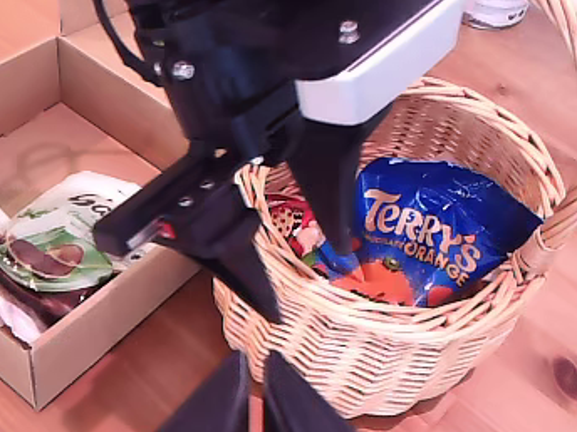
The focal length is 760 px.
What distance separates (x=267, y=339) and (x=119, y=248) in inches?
5.60

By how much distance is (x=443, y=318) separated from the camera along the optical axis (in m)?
0.35

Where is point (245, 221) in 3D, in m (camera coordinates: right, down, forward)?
(-0.017, 0.002, 0.299)

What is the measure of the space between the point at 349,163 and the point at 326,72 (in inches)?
4.33

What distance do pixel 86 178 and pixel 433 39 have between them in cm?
35.0

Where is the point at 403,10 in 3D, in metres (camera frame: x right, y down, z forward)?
(0.036, -0.065, 0.245)

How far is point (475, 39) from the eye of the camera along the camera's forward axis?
772mm

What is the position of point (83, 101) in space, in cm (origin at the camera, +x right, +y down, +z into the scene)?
(-16.1, -9.0, 58.6)

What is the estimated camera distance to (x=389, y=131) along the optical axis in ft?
1.55

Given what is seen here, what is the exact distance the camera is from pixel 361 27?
0.24 meters

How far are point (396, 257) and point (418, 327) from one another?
98mm

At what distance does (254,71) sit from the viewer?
281 mm

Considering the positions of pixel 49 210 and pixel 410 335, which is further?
pixel 49 210

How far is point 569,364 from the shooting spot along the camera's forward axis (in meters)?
0.53

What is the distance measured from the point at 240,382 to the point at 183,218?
6.66 inches

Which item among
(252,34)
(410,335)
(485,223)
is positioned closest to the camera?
(252,34)

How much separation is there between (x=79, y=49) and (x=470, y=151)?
29.2 cm

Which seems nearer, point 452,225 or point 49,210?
point 452,225

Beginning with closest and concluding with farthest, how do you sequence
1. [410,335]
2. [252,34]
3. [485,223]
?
1. [252,34]
2. [410,335]
3. [485,223]

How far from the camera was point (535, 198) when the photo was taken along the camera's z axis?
0.43 meters

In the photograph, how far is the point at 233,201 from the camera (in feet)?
0.98

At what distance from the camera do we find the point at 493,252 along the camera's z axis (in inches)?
16.63

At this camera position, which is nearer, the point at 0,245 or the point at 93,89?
the point at 0,245
